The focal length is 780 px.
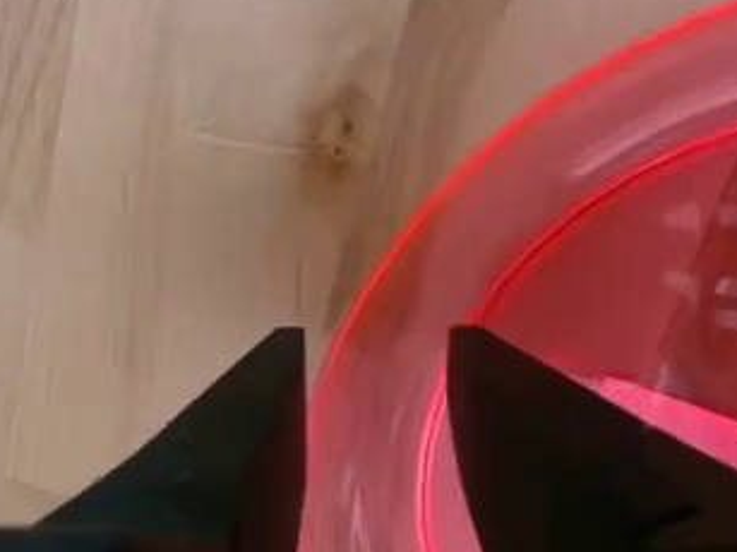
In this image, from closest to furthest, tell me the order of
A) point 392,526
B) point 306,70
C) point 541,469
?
point 541,469 → point 306,70 → point 392,526

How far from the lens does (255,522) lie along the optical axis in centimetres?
6.2

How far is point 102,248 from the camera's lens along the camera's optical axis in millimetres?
120

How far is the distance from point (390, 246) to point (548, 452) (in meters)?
0.051

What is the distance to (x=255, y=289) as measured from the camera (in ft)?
0.394

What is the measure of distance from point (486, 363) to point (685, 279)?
41 millimetres

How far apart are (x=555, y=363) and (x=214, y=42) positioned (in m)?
0.070

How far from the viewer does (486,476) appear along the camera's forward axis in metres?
0.088

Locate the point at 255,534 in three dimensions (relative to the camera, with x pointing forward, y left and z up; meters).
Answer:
(0.062, 0.009, -0.020)

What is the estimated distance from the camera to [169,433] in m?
0.071

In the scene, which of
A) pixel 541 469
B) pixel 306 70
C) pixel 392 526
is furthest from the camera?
pixel 392 526

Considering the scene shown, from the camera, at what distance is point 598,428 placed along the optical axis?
0.076 meters

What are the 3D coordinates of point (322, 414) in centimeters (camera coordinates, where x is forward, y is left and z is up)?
(12.6, 0.8, -2.2)

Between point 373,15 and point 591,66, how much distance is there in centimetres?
3.0

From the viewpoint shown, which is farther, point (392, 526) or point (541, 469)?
point (392, 526)

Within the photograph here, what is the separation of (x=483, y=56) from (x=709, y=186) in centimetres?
3.6

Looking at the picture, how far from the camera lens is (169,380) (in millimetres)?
126

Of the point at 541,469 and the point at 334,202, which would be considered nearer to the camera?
the point at 541,469

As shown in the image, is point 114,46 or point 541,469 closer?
point 541,469

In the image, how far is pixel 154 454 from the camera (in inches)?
2.61

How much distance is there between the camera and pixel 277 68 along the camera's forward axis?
0.109 meters

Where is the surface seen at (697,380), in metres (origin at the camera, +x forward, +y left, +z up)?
(0.120, -0.048, -0.015)
